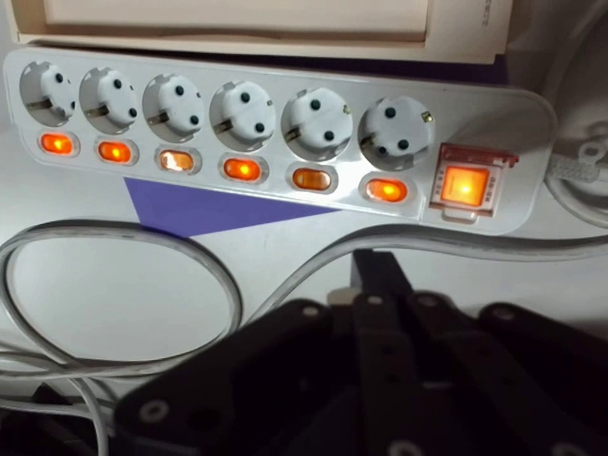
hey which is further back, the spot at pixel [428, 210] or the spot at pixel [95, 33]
spot at pixel [95, 33]

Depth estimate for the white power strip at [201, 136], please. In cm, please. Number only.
26.7

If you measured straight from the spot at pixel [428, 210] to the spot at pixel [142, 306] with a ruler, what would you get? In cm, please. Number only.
24.4

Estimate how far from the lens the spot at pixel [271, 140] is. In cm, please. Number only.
25.7

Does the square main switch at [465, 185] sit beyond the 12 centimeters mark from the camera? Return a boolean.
True

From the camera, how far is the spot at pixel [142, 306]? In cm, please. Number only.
37.5

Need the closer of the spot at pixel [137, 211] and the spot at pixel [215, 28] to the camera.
spot at pixel [215, 28]

